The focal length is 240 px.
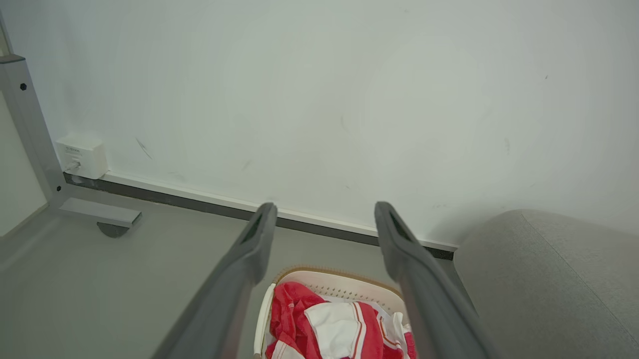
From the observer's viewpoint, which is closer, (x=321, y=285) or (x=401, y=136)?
(x=321, y=285)

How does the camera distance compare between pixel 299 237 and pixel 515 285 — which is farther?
pixel 299 237

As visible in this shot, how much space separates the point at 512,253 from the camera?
1.709ft

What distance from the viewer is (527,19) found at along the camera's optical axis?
1.495 feet

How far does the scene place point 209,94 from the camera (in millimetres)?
541

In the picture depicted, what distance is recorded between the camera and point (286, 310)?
423 millimetres

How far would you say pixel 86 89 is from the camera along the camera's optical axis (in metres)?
0.529

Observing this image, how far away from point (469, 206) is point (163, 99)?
858 mm

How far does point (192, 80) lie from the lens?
524 mm

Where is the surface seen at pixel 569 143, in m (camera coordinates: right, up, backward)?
(0.647, 0.124, -0.602)

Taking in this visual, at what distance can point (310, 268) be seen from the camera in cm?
48.5

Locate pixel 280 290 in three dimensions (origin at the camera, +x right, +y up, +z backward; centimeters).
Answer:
(-6.9, -17.6, -42.9)

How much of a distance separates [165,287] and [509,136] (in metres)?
0.885

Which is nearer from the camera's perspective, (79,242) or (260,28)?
(260,28)

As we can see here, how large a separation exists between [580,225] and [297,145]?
68.1 cm

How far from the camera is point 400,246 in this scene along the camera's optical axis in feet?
0.264

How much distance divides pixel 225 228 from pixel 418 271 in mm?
701

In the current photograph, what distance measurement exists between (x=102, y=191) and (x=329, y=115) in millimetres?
667

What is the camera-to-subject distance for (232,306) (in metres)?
0.066

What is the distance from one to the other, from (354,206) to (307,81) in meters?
0.369

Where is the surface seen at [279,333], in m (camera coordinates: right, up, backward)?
(-0.069, -0.248, -0.419)
